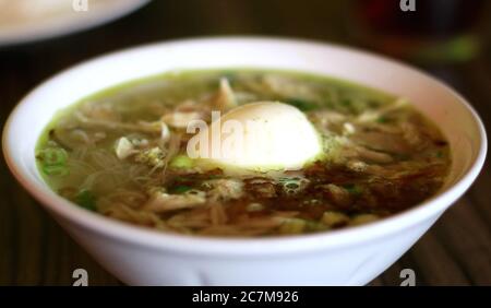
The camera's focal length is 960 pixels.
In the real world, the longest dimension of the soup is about 14.4 centimetres.
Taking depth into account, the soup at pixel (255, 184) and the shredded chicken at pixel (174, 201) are 3.0 centimetres apart.
